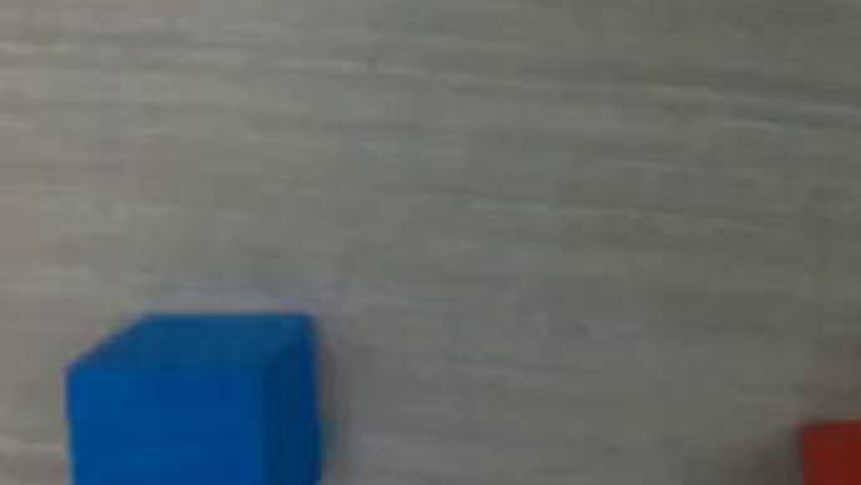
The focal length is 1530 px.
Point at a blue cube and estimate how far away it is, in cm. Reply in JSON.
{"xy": [192, 410], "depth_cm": 19.6}
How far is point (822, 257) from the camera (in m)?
0.215
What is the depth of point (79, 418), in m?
0.197
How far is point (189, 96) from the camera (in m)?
0.218
